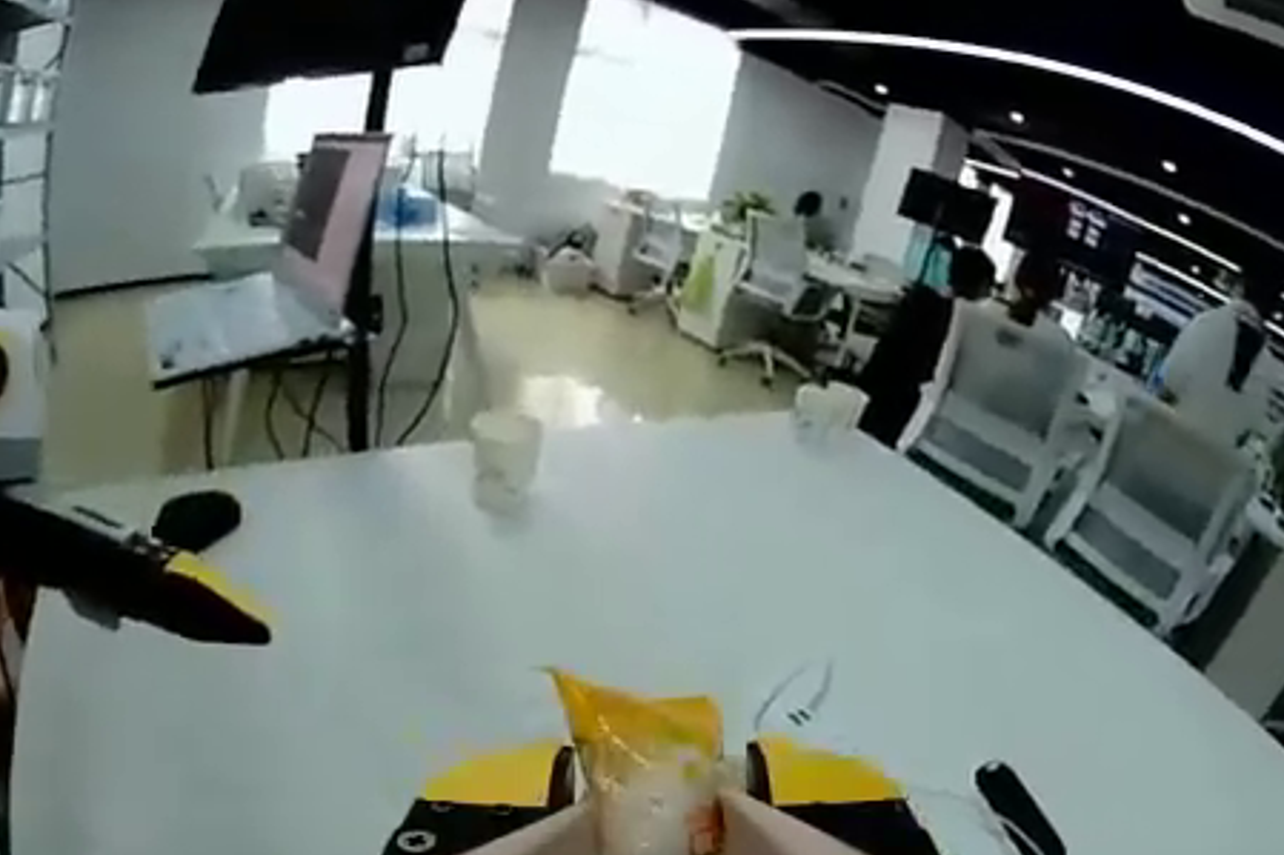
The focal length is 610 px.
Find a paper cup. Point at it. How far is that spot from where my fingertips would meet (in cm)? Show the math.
Where the fingertips would meet: pixel (711, 705), depth ~ 12.8 cm
Paper cup: pixel (504, 436), depth ~ 58.0 cm
Ahead = object depth - fingertip depth = 58.0 - 12.8 = 45.2 cm
Right of the fingertips ~ -16.4 cm
Down from the fingertips ~ -7.7 cm
Total distance = sqrt(ahead**2 + right**2 + down**2) = sqrt(45.2**2 + (-16.4)**2 + (-7.7)**2) = 48.7 cm
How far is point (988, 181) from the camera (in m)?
5.191
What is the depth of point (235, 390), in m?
1.632
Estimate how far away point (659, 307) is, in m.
4.624
